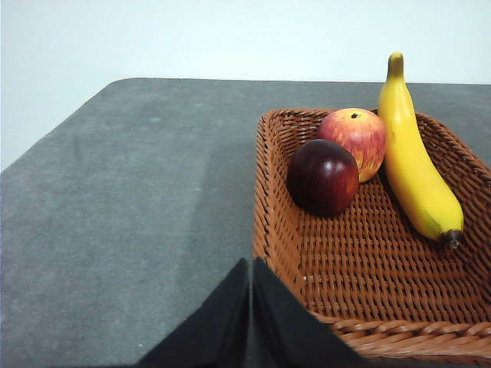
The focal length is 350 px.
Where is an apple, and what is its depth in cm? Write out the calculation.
Pixel: (354, 139)
Endpoints: (335, 111), (381, 162)
Apparent size = √((381 - 335)² + (162 - 111)²) = 69 px
Real size ≈ 6.9 cm
Distance = focal length · real size / apparent size = 350 · 6.9 / 69 = 35.0 cm
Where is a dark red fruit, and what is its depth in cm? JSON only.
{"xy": [322, 176], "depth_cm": 29.3}
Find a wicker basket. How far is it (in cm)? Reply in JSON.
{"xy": [368, 291], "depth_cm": 25.1}
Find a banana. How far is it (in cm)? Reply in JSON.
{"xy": [414, 164], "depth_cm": 32.2}
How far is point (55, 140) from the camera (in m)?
0.461
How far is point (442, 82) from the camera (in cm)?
71.2
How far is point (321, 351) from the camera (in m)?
0.070
